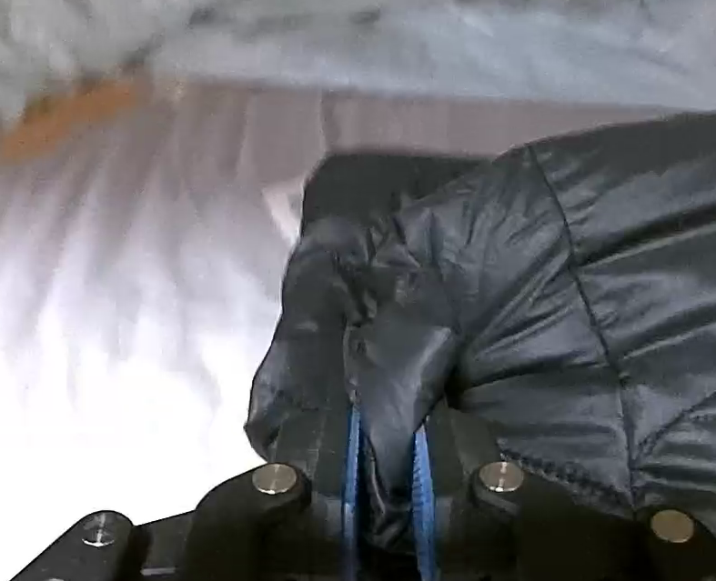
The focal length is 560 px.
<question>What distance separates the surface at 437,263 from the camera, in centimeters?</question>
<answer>13.4 centimeters</answer>
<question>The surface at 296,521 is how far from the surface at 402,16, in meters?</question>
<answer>0.481 meters</answer>
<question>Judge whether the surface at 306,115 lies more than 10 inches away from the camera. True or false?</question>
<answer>true</answer>
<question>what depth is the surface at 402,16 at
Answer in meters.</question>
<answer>0.463 meters</answer>
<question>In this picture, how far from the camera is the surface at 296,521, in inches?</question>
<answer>3.0 inches</answer>
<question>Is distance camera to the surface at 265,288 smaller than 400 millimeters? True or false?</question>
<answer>true</answer>
